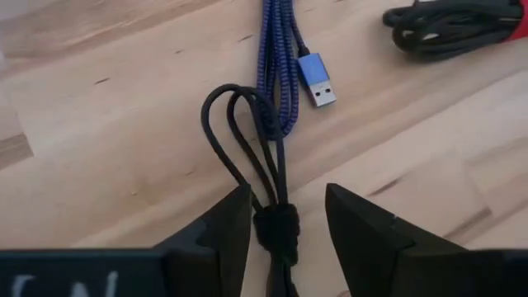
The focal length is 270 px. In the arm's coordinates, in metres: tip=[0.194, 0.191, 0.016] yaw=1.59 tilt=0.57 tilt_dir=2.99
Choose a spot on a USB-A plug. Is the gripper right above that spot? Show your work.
USB-A plug: pixel (316, 77)
Spot straight below the gripper: (280, 199)
Error right in the picture ≈ 0.023 m
Error up in the picture ≈ 0.070 m
Picture right, in the arm's axes = (cos(yaw), sin(yaw)) = (cos(1.59), sin(1.59)) = (-0.019, 1.000)
Picture up, in the arm's axes = (-sin(yaw), cos(yaw)) = (-1.000, -0.019)
Move = error right × picture right + error up × picture up = 0.023 × (-0.019, 1.000) + 0.070 × (-1.000, -0.019) = (-0.070, 0.022) m
Goal = tip + move = (0.194, 0.191) + (-0.070, 0.022) = (0.124, 0.213) m
Distance to move = √((-0.070)² + 0.022²) = 0.073 m
Lined up (within 0.02 m)? 0.073 ≥ 0.02, so no
